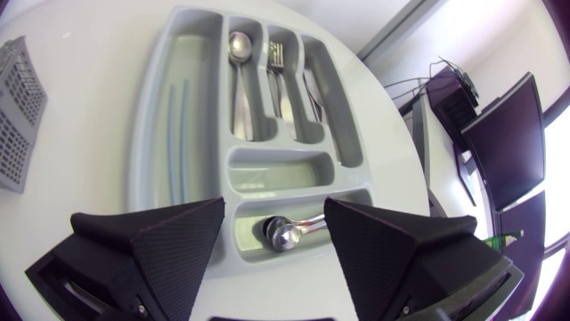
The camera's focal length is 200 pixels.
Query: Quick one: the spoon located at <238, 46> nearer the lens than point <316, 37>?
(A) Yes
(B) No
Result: A
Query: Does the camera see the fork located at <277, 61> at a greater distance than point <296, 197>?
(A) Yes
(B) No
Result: A
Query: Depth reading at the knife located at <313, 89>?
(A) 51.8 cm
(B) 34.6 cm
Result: B
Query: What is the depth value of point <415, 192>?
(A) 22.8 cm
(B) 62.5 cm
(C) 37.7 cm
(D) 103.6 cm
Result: C
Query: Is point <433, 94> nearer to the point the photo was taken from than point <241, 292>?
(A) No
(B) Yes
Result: A
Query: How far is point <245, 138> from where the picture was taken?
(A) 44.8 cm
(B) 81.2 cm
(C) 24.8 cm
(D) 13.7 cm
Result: C
